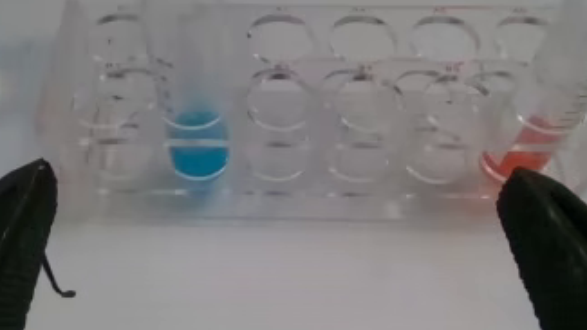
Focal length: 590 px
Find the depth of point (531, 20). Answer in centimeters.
About 28.0 cm.
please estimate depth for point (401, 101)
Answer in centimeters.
About 25.5 cm.
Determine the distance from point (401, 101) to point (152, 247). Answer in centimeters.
About 13.3 cm.
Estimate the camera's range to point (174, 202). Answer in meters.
About 0.291 m.
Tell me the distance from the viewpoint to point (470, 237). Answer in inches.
About 11.5 in.
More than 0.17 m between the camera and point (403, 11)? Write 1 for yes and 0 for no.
1
